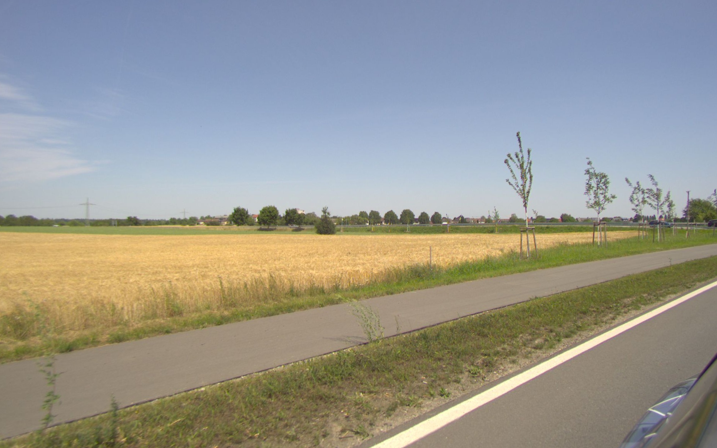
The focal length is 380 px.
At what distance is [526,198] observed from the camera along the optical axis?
1999 centimetres

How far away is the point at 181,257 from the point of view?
21.5 metres

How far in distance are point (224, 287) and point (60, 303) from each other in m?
3.41

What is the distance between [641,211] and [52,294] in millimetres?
48616

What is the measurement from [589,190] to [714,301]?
2145 centimetres

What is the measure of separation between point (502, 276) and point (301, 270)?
7.30 metres

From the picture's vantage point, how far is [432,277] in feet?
44.3

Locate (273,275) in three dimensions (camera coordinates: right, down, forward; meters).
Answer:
(-2.35, 1.38, 10.55)

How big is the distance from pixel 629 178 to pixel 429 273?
124 feet

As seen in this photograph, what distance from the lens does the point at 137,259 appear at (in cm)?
2101

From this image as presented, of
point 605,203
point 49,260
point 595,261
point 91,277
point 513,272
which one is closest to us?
point 91,277

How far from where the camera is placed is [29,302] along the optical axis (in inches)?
311

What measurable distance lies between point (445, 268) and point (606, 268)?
6411 millimetres

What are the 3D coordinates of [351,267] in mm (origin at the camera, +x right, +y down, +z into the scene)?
(-228, 1432, 13067)

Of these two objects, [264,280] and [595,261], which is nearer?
[264,280]

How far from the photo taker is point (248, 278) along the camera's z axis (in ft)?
35.5

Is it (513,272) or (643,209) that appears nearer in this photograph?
(513,272)

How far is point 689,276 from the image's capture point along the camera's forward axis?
10241 millimetres

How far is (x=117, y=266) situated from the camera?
1778 centimetres

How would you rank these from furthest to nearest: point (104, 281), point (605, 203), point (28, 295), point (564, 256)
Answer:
point (605, 203), point (564, 256), point (104, 281), point (28, 295)

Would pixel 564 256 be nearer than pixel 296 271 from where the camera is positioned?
No

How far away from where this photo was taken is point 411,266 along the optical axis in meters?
14.1

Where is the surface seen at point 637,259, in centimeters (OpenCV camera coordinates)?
(1331, 162, 1843)
